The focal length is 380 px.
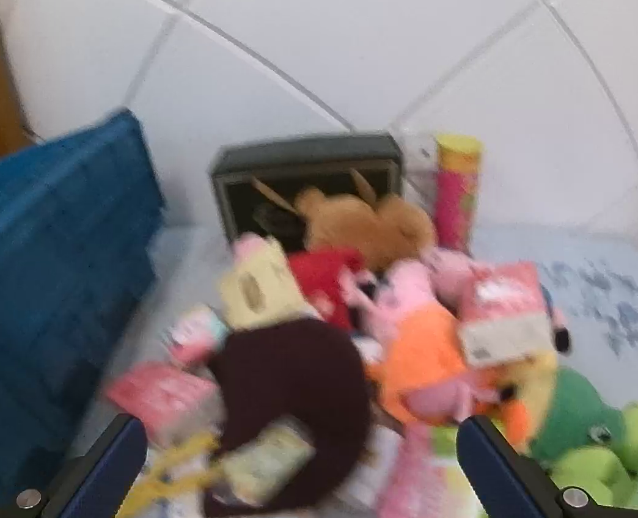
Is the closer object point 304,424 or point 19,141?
point 304,424

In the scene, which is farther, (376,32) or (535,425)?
(376,32)

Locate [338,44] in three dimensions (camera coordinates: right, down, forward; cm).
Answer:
(3.4, -35.1, 54.2)

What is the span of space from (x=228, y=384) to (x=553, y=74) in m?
0.69

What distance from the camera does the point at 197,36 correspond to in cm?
54.7

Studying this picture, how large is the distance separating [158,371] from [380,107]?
52.3cm

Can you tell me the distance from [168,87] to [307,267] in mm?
450

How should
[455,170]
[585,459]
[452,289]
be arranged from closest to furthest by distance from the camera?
[585,459] → [452,289] → [455,170]

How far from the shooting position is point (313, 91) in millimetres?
598

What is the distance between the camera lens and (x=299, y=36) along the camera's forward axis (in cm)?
54.0

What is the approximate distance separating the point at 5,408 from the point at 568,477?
0.48 metres

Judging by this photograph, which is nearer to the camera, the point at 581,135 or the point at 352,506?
the point at 352,506

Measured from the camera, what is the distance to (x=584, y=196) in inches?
24.29

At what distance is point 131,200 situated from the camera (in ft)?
1.51

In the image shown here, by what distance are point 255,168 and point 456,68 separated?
0.37 meters

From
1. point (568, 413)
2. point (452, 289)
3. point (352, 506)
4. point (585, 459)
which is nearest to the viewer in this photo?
point (585, 459)

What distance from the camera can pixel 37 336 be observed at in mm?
290

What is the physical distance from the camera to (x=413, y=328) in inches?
15.26

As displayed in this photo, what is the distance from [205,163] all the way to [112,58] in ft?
0.97

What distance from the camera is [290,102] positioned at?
0.61m

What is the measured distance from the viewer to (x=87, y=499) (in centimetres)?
6.1

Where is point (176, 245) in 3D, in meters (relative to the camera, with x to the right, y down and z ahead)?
(-0.283, -0.032, 0.719)

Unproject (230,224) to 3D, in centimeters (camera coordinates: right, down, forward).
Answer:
(-13.9, -5.6, 58.4)
